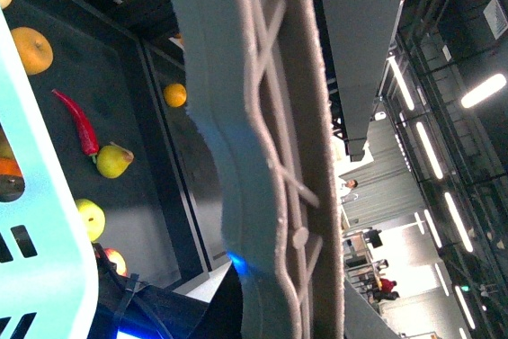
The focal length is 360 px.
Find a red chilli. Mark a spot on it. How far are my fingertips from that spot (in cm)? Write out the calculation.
Where the fingertips would meet: pixel (274, 244), depth ~ 10.2 cm
Red chilli: pixel (76, 120), depth ~ 73.5 cm
Ahead = object depth - fingertip depth = 73.5 - 10.2 = 63.3 cm
Right of the fingertips ~ -35.1 cm
Down from the fingertips ~ -12.2 cm
Straight-line distance = sqrt(ahead**2 + right**2 + down**2) = sqrt(63.3**2 + (-35.1)**2 + (-12.2)**2) = 73.4 cm
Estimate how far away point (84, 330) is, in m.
0.207
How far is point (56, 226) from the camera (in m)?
0.216
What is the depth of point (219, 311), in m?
0.070
